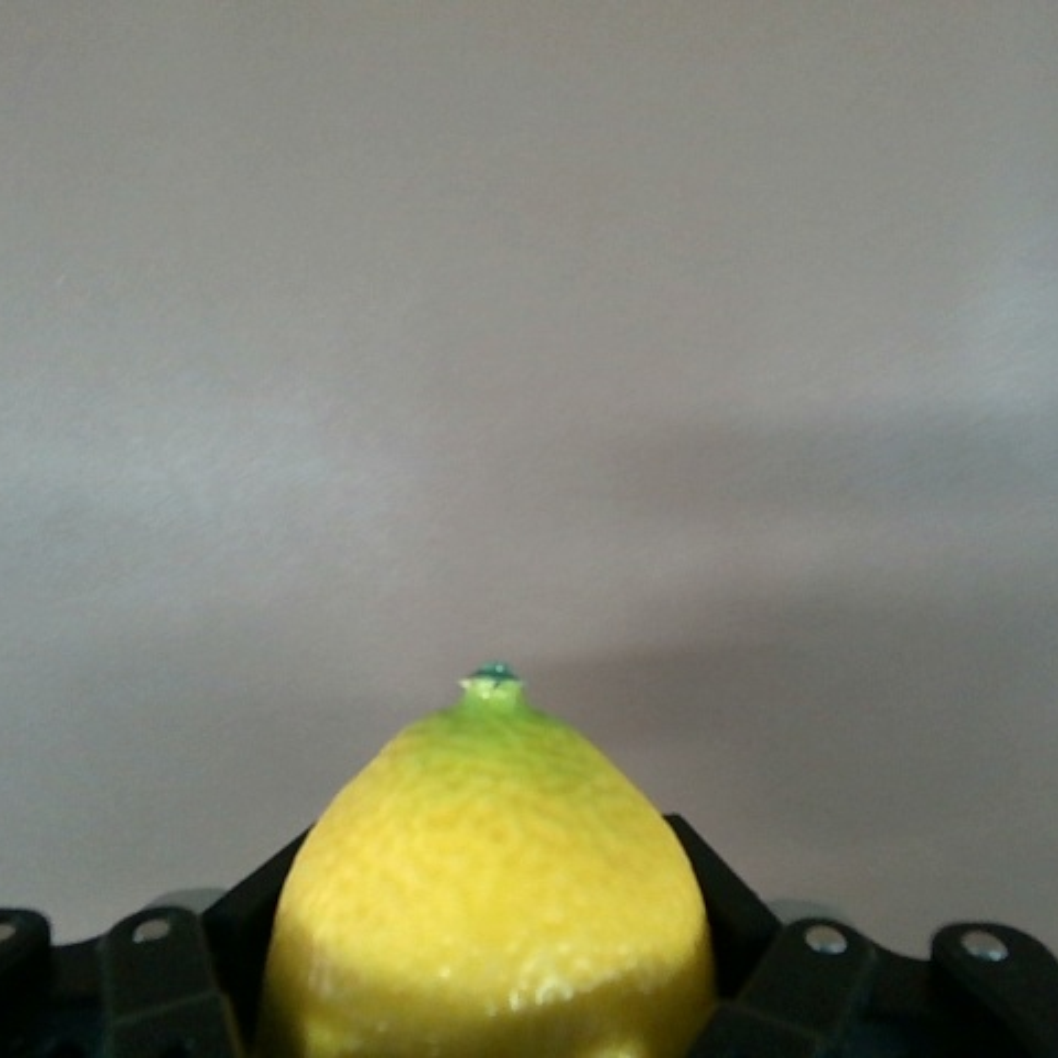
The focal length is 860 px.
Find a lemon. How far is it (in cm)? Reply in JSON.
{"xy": [494, 902], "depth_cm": 9.8}
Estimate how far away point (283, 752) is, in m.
0.28
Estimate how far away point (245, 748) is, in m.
0.28
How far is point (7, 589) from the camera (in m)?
0.28
